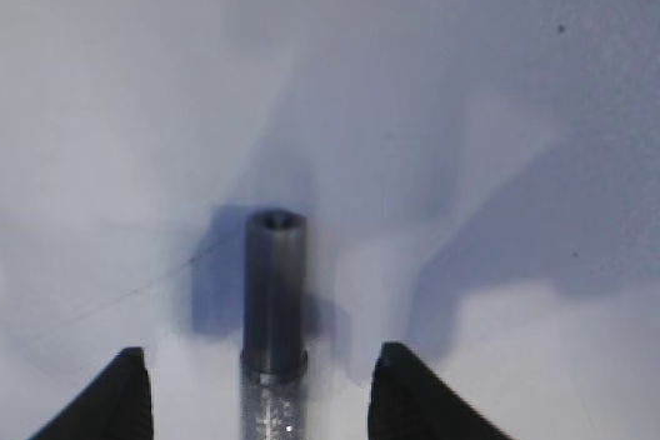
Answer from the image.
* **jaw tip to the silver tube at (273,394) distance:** 0.007 m.
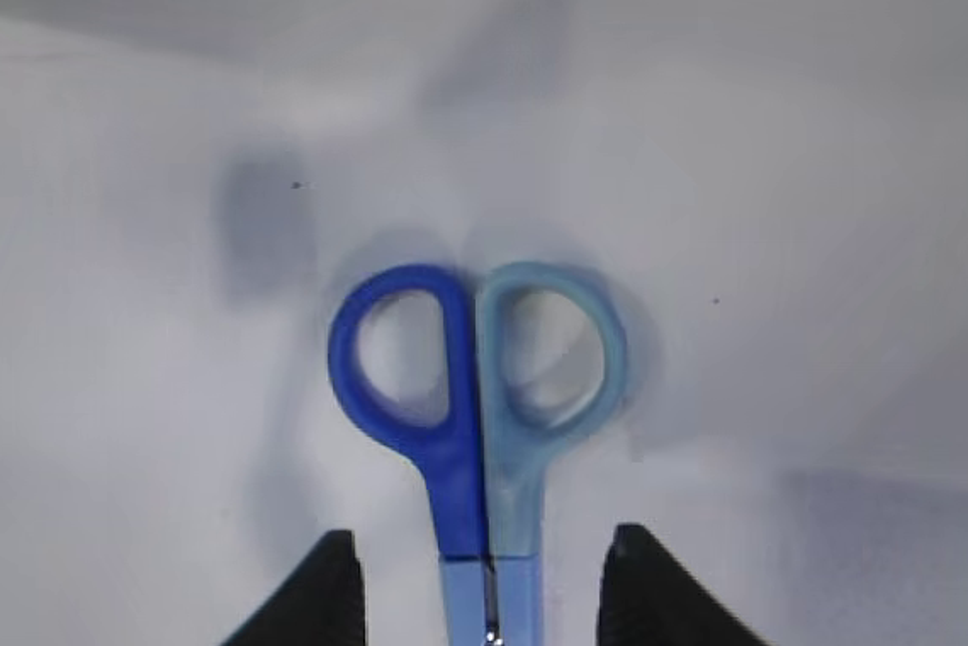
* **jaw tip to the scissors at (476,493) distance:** 0.031 m.
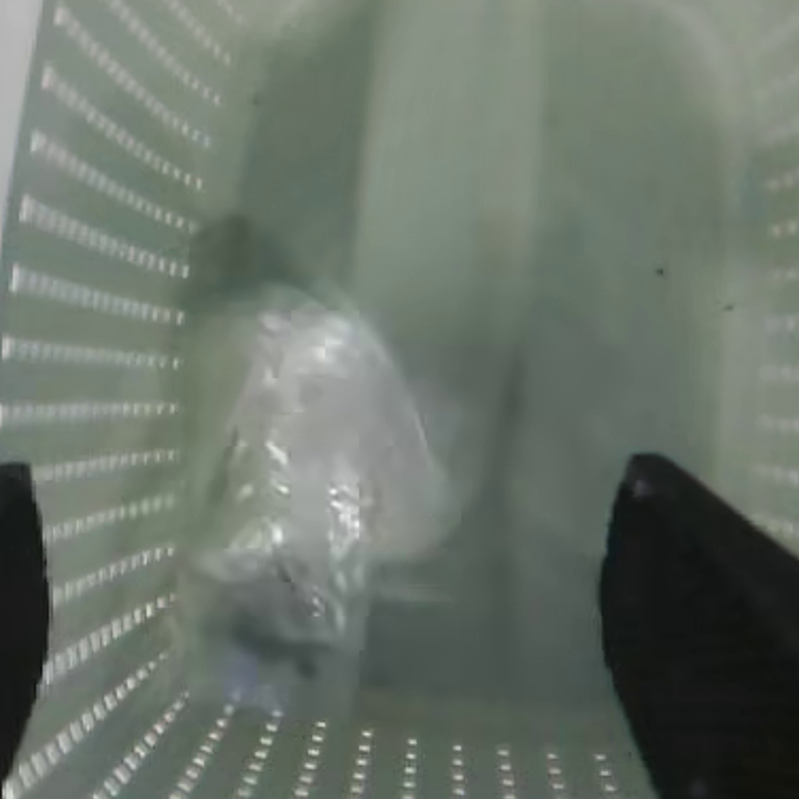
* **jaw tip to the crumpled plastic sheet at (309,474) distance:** 0.119 m.
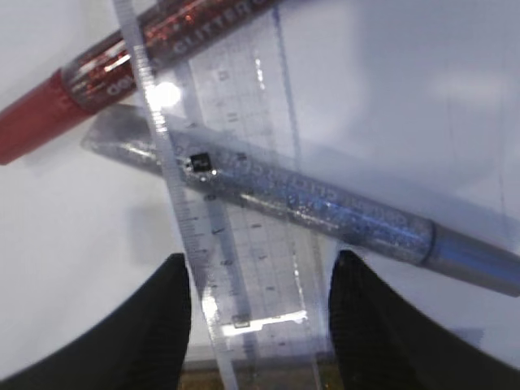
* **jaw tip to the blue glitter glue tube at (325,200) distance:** 0.030 m.
